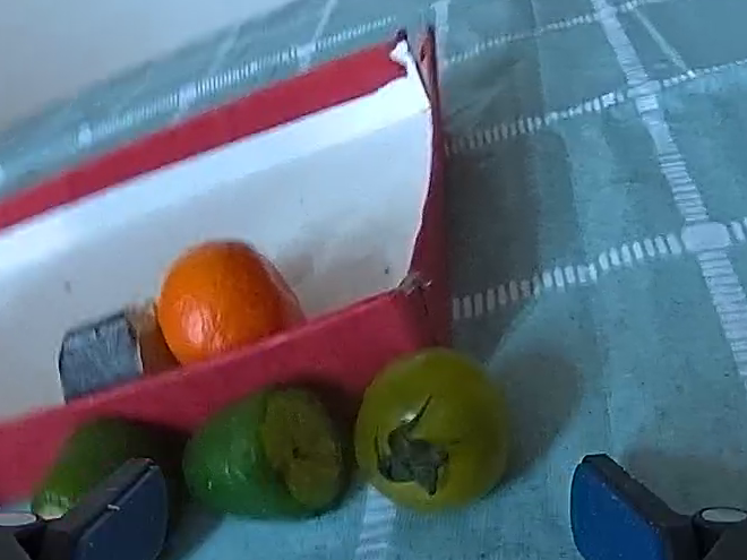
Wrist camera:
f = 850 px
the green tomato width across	3 centimeters
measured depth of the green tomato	16 centimeters
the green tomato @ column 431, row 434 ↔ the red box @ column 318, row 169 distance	20 centimeters
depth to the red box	35 centimeters
